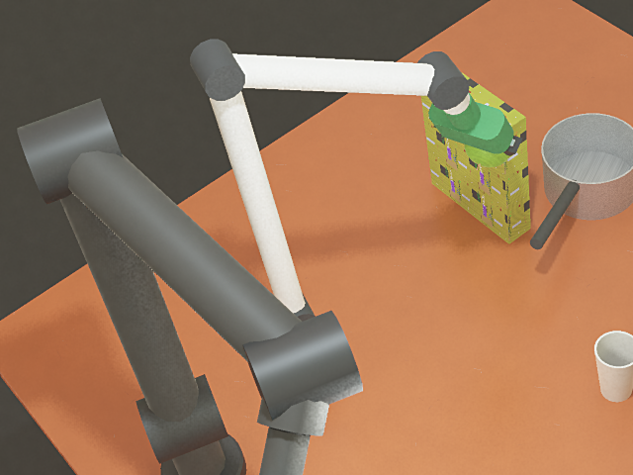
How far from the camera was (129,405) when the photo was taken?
2.157 meters

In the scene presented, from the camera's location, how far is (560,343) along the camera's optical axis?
210.6 cm

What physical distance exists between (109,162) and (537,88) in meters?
1.162

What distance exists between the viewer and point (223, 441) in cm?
204.1

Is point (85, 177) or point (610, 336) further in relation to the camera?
point (610, 336)

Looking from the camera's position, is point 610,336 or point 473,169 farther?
point 473,169

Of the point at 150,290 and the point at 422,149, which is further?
the point at 422,149

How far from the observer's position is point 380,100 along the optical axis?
100.07 inches

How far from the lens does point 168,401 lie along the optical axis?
6.064ft

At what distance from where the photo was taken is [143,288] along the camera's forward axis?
1730 millimetres

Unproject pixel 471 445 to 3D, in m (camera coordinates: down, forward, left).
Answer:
(0.320, 2.008, -0.238)

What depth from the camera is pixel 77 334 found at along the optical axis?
2.272 m

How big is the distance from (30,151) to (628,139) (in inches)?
45.18

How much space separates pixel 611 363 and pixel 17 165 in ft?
7.443

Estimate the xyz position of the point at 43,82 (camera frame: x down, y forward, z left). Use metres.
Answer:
(-0.480, 4.044, 0.848)

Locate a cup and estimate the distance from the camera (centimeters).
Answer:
(615,365), 202.7 centimeters

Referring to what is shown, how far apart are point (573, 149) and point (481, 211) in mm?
226

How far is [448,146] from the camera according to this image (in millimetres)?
2236
